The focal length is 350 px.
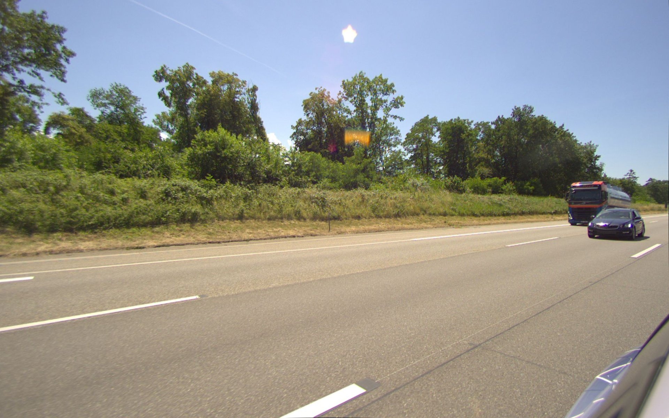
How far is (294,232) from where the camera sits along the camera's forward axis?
649 inches

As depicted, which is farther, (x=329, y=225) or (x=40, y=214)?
(x=329, y=225)

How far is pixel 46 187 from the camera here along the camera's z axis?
13191 millimetres

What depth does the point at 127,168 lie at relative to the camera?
76.5ft

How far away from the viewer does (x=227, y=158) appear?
2027 cm

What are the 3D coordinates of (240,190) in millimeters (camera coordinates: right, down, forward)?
(-4614, -731, 17783)

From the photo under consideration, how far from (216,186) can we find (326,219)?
6244 millimetres

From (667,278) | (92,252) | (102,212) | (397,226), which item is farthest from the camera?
(397,226)

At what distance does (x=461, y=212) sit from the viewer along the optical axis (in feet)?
97.7

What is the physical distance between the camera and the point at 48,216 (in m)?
12.2

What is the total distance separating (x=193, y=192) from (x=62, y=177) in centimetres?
506

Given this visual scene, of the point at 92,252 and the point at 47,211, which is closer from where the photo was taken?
the point at 92,252

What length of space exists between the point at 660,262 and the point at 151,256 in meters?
14.1

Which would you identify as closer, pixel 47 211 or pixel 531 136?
pixel 47 211

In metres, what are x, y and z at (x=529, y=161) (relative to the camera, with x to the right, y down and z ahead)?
(36.68, -7.71, 63.72)

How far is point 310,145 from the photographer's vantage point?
156 ft

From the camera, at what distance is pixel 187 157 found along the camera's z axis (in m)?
20.4

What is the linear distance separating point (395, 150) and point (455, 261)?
66434mm

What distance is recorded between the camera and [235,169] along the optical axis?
70.9 feet

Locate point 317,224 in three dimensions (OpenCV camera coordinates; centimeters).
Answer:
(-67, 103, 1872)

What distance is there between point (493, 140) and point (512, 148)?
7.69 m

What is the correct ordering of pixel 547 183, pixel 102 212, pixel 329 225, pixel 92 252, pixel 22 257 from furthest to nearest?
1. pixel 547 183
2. pixel 329 225
3. pixel 102 212
4. pixel 92 252
5. pixel 22 257

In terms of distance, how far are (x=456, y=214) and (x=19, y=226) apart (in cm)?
2735
